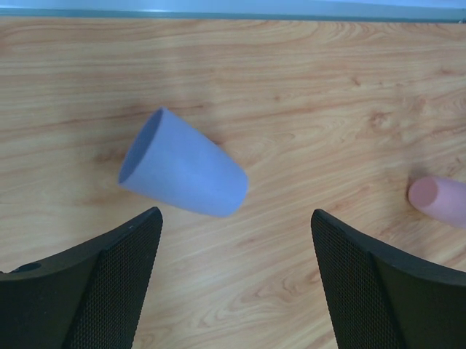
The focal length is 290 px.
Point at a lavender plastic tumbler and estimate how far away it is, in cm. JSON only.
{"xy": [173, 166], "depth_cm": 22.2}
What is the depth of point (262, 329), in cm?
35.1
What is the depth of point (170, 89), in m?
0.30
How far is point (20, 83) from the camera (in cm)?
24.0
